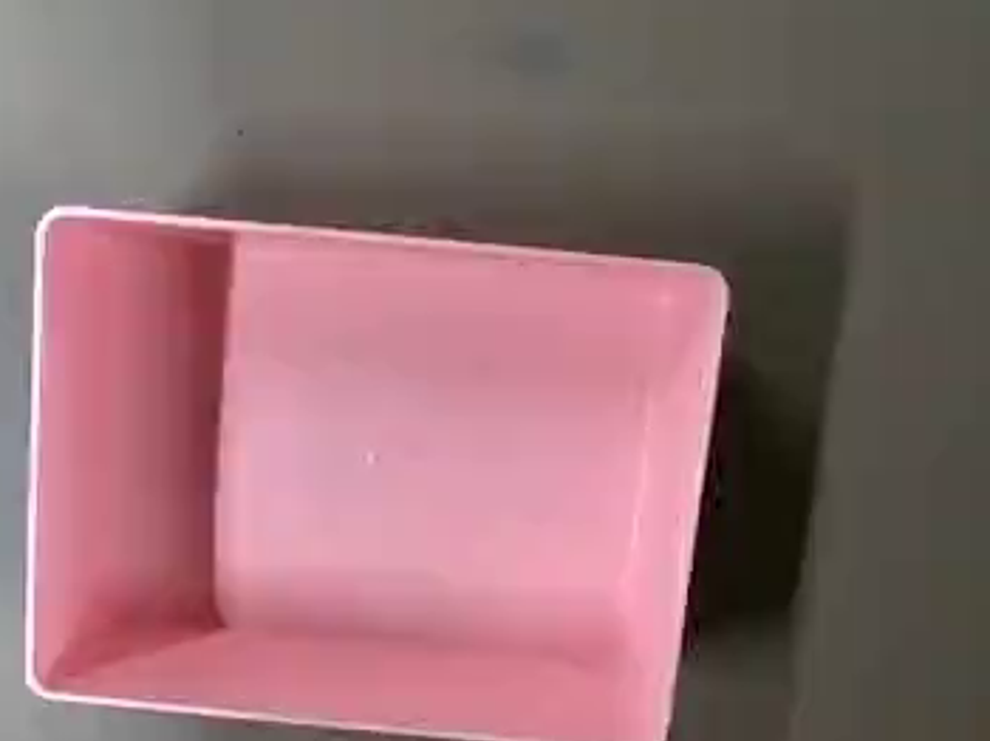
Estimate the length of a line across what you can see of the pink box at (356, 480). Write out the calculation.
True size ≈ 32.3 cm
Edge pixels: (31, 450), (696, 512)
Size in pixels = sqrt((696 - 31)^2 + (512 - 450)^2) = 668 px
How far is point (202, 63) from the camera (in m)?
0.59
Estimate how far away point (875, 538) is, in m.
0.62
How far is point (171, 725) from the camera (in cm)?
65.6
